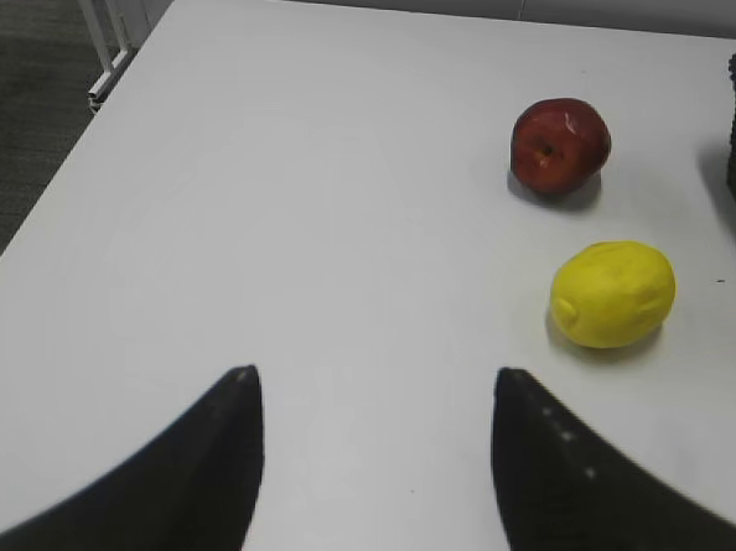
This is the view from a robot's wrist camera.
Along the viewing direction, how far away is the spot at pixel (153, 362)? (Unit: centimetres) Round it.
The estimated depth of the spot at pixel (153, 362) from the camera is 36 centimetres.
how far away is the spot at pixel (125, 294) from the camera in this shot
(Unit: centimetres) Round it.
The depth of the spot at pixel (125, 294) is 39 centimetres.
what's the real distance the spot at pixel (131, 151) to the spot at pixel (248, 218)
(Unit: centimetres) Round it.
The segment joining the spot at pixel (131, 151) and the spot at pixel (248, 218) has a length of 12 centimetres.
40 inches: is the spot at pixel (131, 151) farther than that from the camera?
nope
